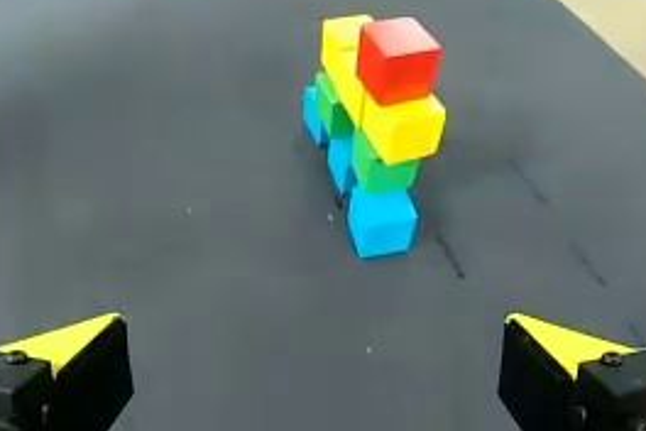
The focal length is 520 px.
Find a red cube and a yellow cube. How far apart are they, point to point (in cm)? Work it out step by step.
Red cube: pixel (397, 55), depth ~ 23.1 cm
Yellow cube: pixel (402, 133), depth ~ 25.0 cm
Difference in the image plane ~ 3.5 cm
Depth difference = 25.0 - 23.1 = 1.9 cm
Total distance = sqrt(difference in the image plane**2 + depth difference**2) = sqrt(3.5**2 + 1.9**2) = 4.0 cm
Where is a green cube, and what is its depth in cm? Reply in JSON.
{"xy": [375, 177], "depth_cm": 27.6}
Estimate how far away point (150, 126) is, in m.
0.358
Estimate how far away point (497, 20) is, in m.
0.499
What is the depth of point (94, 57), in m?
0.417
